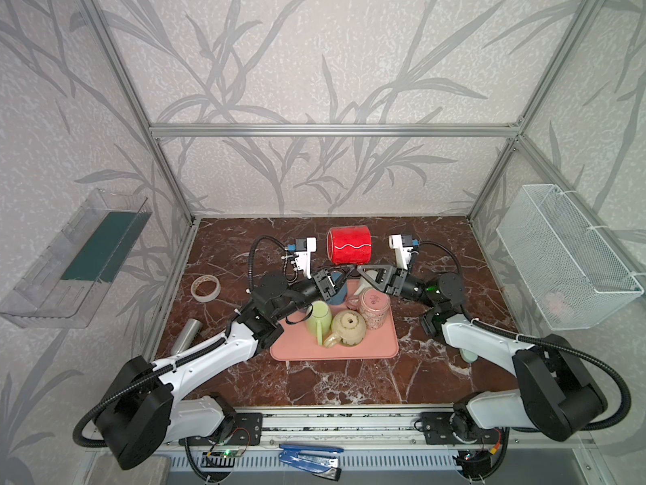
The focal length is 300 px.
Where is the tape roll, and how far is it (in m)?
(211, 296), 0.986 m
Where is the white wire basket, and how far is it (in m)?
(571, 272), 0.651 m
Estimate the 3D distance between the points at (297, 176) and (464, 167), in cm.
62.8
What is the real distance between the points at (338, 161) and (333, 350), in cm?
65.3
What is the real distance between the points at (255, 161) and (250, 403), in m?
0.778
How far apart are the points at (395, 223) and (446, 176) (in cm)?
26.0
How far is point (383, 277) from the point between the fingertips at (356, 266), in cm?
6.6
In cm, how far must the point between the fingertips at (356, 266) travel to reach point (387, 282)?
7.8
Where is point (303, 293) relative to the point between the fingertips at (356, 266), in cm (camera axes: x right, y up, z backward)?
-12.2, -5.2, 6.1
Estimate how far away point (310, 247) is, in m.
0.653
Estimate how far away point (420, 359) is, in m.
0.871
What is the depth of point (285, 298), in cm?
58.2
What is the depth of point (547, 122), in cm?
88.4
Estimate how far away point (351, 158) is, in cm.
107.9
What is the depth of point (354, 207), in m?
1.247
